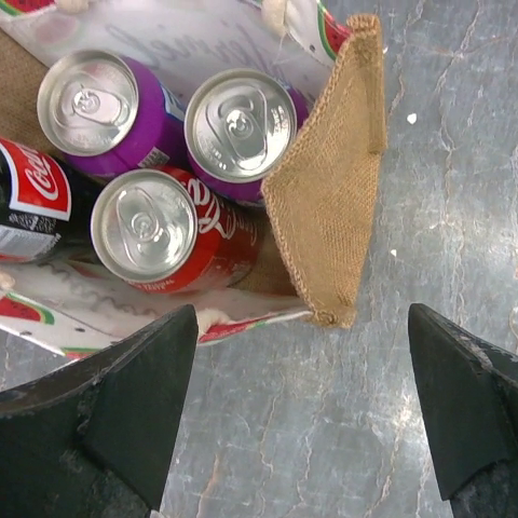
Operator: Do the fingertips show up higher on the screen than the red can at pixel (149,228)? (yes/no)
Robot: no
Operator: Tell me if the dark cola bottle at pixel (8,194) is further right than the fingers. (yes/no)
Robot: no
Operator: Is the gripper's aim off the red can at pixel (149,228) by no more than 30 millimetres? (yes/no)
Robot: no
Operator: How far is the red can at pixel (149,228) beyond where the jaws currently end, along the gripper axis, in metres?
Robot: 0.057 metres
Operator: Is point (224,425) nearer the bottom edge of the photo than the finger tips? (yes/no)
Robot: yes
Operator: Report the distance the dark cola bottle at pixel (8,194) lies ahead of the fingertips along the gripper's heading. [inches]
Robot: 2.1 inches
